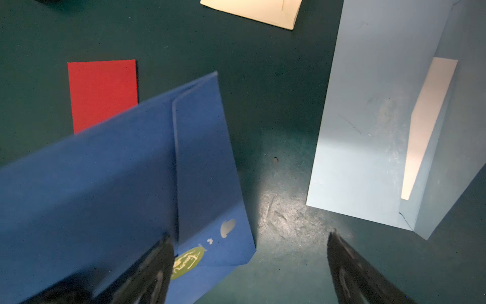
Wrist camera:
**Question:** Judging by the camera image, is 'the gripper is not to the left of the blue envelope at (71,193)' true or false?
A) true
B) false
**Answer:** A

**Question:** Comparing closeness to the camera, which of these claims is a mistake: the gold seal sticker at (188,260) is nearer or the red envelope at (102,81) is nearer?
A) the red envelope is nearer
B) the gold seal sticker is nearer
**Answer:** A

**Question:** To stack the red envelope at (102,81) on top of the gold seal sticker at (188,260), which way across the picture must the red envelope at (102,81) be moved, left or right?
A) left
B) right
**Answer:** B

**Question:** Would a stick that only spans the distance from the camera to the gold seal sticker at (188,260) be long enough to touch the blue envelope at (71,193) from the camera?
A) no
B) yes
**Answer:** B

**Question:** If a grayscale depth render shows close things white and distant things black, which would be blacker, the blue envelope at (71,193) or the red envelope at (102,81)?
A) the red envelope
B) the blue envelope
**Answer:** A

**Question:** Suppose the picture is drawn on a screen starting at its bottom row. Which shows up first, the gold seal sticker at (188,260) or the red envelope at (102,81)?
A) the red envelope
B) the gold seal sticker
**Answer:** B

